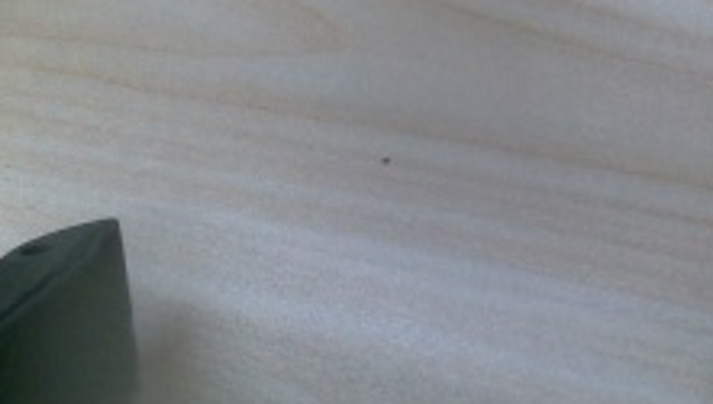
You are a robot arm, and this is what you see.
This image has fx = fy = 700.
depth to the surface at [404, 221] ... 0.108 metres
the surface at [188, 50] camera depth ... 0.126 metres
the surface at [50, 150] depth estimate ... 0.119 metres
